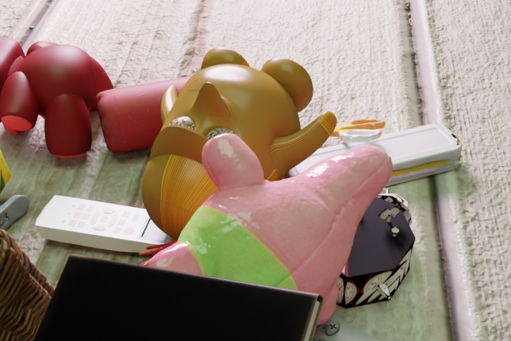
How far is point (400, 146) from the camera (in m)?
0.73
